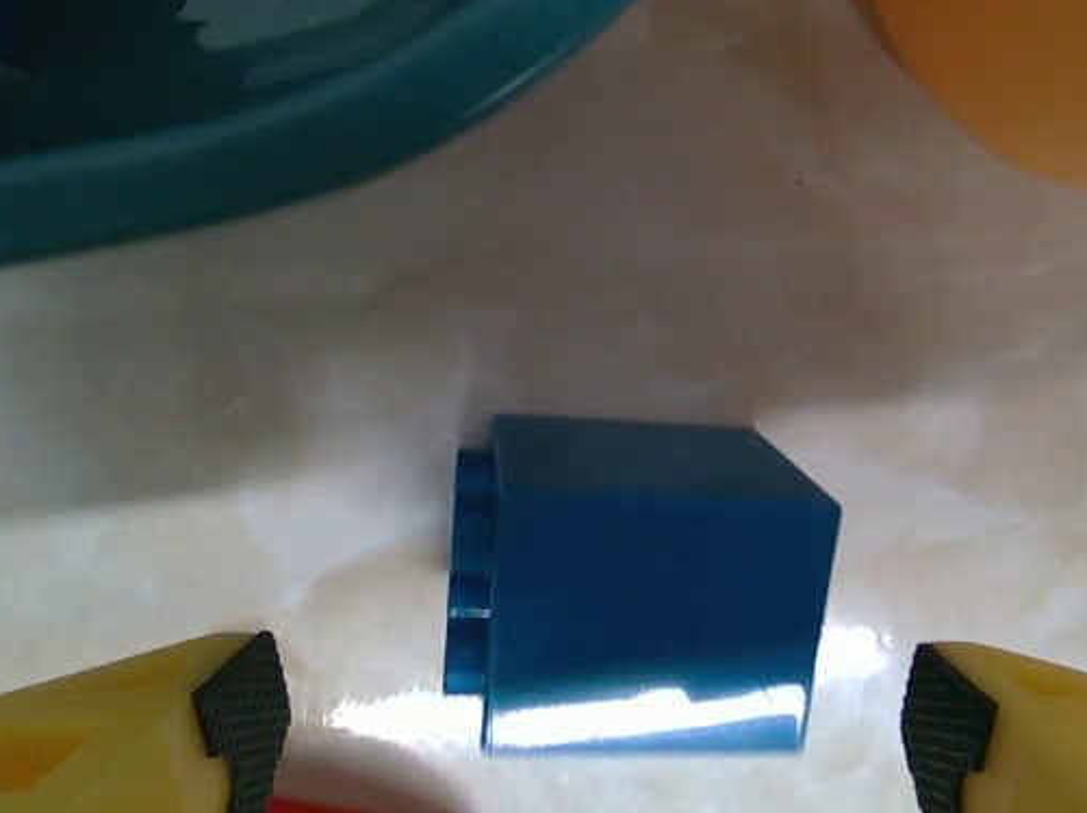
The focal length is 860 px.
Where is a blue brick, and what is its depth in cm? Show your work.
Location: (636, 579)
Edge pixels: (450, 581), (827, 601)
Size in pixels = sqrt((827 - 450)^2 + (601 - 581)^2) = 378 px
Physical size: about 4.3 cm
Depth = focal length * physical size / size in pixels = 860 * 4.3 / 378 = 9.8 cm
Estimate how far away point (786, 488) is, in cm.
9.9
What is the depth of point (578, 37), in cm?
4.9
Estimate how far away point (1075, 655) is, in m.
0.14
